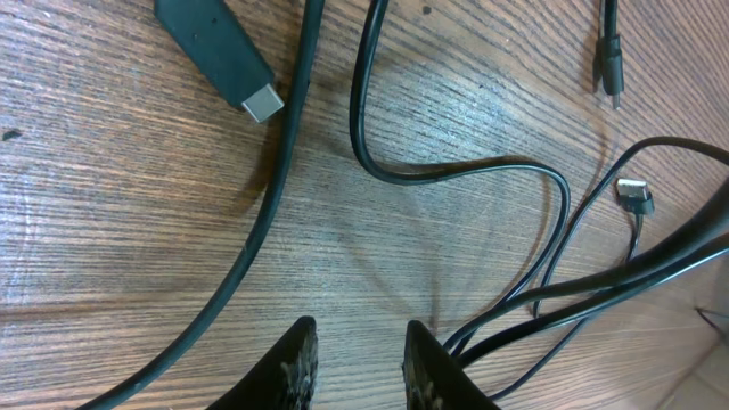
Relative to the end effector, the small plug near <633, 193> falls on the right.
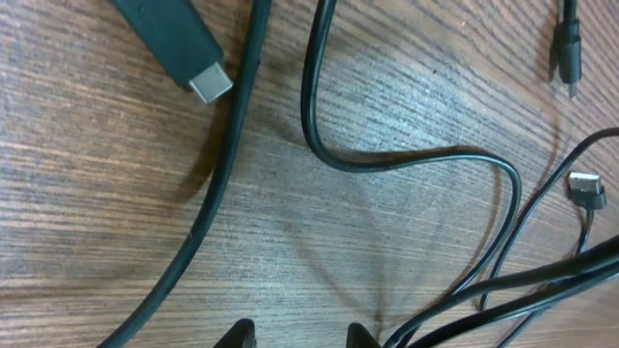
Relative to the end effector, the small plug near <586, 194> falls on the right.
